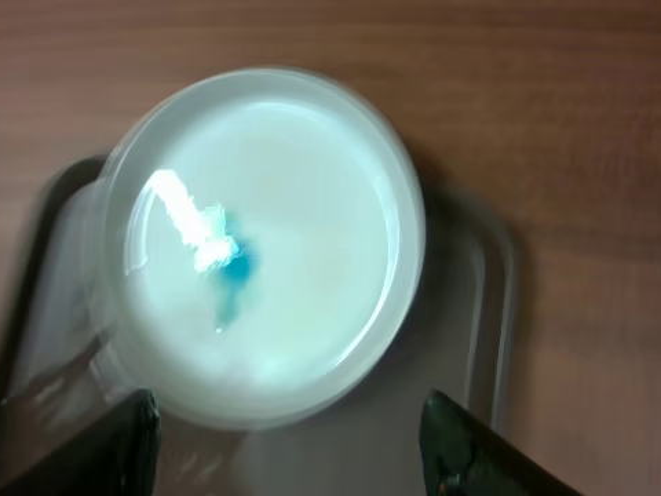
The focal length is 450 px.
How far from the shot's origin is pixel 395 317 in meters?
0.227

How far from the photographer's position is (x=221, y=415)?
0.244 metres

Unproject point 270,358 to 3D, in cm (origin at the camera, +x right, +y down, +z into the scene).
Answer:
(-3.3, 6.1, 24.5)

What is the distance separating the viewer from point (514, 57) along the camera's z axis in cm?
26.2

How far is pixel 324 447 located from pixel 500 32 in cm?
25.3

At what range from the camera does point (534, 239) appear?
240 mm

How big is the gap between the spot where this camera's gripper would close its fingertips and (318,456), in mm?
157

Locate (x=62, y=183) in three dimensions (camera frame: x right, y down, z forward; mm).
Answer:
(-186, -45, 293)

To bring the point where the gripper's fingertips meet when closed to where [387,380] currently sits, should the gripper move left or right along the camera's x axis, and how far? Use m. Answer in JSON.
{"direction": "right", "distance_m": 0.038}

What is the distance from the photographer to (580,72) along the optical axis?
0.254 m

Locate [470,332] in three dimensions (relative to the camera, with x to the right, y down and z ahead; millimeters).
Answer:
(70, 43, 234)

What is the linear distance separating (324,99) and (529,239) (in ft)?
0.428

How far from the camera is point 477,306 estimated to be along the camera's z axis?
23.6cm

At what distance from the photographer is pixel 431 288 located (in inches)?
9.52

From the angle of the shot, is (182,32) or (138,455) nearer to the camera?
(138,455)

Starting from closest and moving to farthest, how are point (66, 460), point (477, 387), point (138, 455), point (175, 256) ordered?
point (66, 460) < point (138, 455) < point (477, 387) < point (175, 256)

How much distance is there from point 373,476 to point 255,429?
66mm

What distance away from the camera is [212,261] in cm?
26.0

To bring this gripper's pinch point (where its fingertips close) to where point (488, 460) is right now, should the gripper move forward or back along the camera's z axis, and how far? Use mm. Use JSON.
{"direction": "back", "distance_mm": 28}

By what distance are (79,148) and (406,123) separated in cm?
22.5

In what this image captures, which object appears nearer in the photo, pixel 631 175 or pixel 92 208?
pixel 631 175

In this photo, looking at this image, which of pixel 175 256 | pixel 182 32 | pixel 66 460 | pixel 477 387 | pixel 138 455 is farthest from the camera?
pixel 182 32

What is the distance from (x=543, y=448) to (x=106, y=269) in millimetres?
261

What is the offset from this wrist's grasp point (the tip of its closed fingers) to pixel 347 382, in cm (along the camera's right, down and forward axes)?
(1.7, 3.4, 13.5)

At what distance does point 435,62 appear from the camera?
27.0 centimetres

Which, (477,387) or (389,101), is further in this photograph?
(389,101)

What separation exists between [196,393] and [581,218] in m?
0.227
